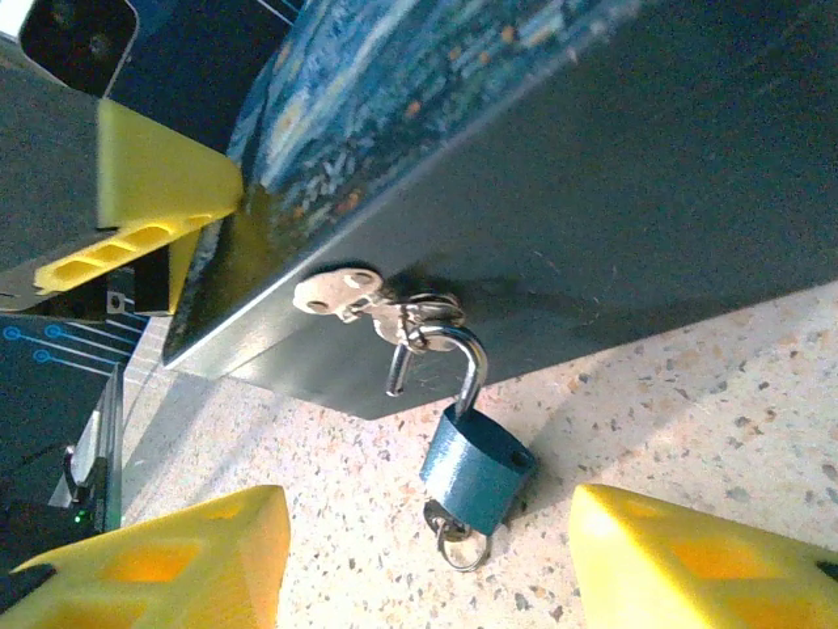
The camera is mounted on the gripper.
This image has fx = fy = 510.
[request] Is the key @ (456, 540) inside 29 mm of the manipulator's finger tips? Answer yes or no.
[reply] no
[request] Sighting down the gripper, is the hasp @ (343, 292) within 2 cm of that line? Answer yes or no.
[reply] no
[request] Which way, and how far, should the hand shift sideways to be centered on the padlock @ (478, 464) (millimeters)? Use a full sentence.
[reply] The sideways correction needed to align the end effector with the padlock @ (478, 464) is 12 mm to the right.
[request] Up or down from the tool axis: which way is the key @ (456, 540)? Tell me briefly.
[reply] Shift down.
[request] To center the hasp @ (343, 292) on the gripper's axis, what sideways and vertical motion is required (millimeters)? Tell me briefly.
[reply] Shift 17 mm to the left and 31 mm up.
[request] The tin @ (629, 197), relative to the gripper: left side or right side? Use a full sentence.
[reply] Relative to my fingers, the tin @ (629, 197) is on my right.
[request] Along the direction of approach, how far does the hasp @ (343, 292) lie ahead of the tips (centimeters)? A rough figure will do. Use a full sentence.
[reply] Along the tool axis, the hasp @ (343, 292) sits beyond the tool tip by 3 cm.
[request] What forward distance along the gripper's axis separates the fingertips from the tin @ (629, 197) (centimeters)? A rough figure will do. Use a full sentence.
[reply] Projected onto the approach axis, the distance from the fingertips to the tin @ (629, 197) comes to 1 cm.
